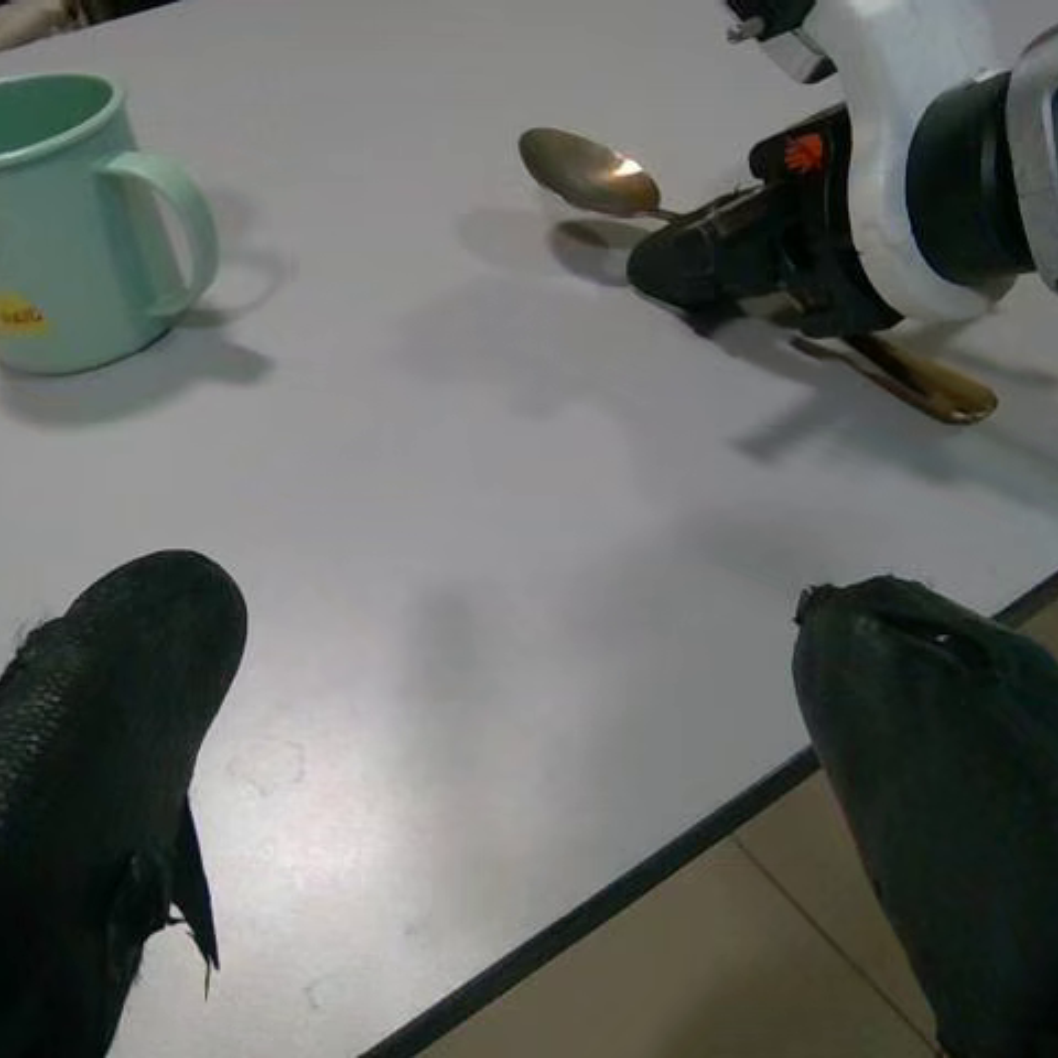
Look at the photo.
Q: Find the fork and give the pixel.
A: not in the image
